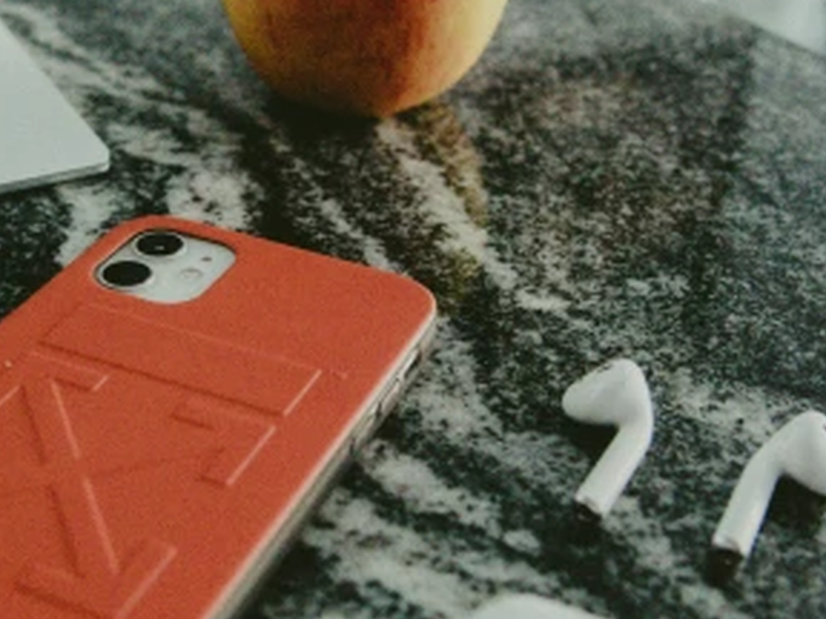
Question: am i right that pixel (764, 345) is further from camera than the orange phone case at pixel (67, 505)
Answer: yes

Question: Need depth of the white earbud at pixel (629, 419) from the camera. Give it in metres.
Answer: 0.32

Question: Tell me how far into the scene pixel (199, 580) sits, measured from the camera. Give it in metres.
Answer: 0.26

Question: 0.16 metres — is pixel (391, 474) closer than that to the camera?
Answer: no

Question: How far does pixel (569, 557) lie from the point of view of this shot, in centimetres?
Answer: 29

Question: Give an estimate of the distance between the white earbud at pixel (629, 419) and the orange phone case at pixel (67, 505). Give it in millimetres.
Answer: 109

